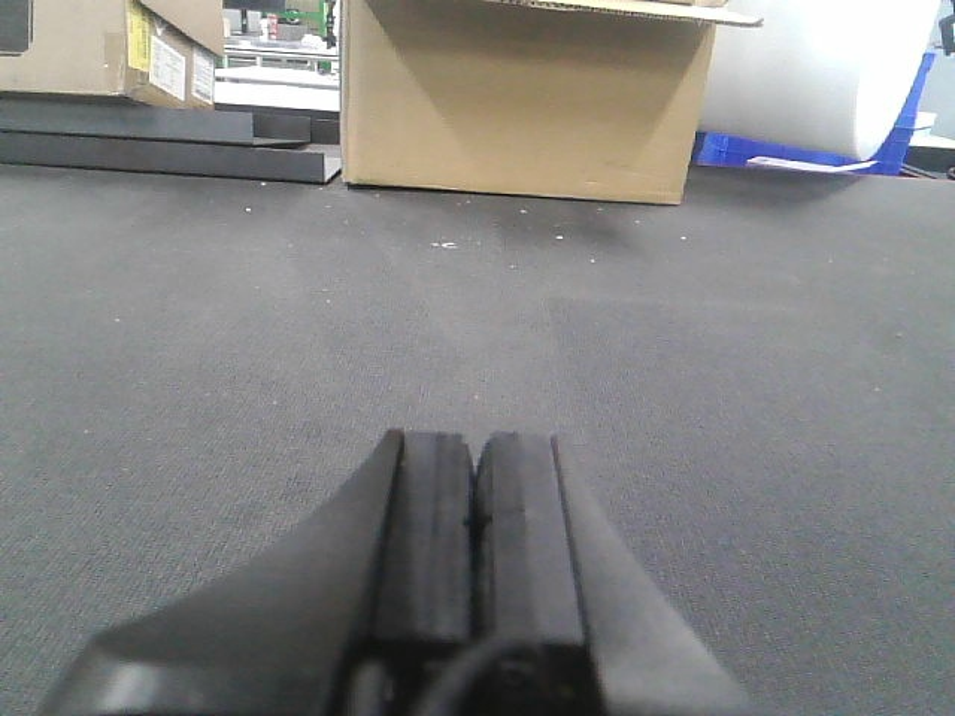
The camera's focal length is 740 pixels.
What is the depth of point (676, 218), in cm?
89.7
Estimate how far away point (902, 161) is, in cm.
160.5
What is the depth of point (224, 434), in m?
0.379
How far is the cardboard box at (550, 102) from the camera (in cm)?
90.6
